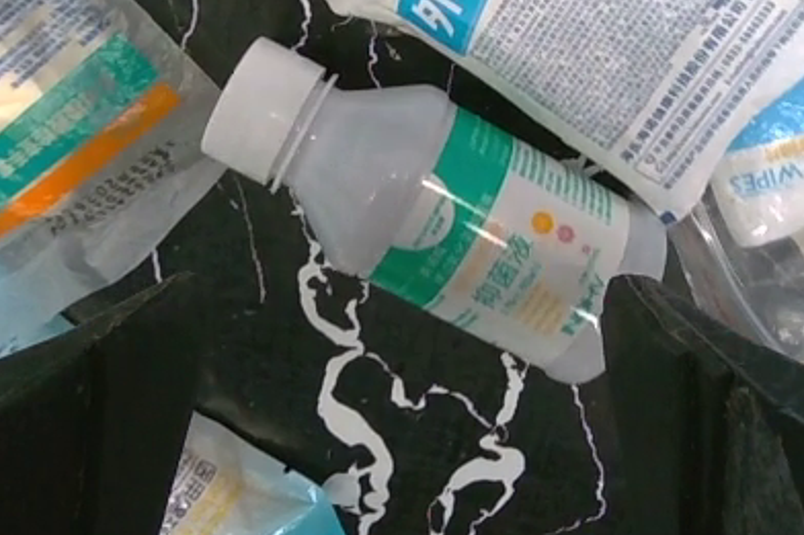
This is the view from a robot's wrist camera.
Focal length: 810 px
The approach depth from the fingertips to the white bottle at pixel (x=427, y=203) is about 2.0 centimetres.
